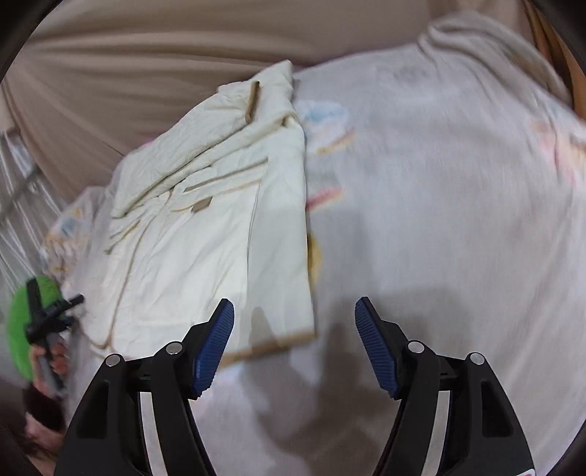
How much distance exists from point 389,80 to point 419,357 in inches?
16.08

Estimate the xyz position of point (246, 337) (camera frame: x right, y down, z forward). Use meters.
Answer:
(-0.033, 0.063, 0.142)

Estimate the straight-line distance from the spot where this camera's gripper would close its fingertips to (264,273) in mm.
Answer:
43

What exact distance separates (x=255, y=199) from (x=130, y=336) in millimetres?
208

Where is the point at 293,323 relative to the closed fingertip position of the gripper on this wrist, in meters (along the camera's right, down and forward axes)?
(-0.002, 0.014, 0.008)

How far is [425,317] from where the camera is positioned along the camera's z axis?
0.421 feet

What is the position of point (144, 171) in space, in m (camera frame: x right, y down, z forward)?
(-0.371, -0.181, 0.442)

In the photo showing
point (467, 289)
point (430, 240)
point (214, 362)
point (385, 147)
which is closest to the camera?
point (214, 362)

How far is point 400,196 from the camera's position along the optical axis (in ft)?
0.62

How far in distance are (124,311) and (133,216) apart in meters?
0.24

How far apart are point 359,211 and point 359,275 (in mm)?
63

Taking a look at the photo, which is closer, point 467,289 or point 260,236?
point 467,289

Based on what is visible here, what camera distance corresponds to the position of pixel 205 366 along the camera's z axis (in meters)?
0.07

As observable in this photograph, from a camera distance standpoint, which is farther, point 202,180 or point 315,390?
point 202,180

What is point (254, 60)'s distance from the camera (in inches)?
14.83

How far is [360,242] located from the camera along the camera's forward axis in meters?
0.18

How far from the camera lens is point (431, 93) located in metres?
0.24

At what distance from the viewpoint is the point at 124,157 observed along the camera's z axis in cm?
56.9

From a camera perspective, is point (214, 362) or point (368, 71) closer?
point (214, 362)

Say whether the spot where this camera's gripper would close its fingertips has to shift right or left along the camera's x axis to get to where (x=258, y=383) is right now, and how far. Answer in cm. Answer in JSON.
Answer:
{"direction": "left", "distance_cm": 2.7}

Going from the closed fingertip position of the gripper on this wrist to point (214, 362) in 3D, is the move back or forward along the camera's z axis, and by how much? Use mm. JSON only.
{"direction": "back", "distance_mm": 49}

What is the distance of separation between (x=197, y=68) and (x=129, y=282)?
18.71 inches

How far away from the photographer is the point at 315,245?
19.7 cm

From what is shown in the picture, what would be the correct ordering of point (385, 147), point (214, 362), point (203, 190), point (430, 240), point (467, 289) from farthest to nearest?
point (203, 190) → point (385, 147) → point (430, 240) → point (467, 289) → point (214, 362)

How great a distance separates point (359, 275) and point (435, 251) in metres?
0.06

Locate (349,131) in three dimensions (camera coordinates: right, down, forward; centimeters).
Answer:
(7.2, -14.9, 26.4)

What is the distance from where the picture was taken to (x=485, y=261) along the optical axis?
12.5 centimetres
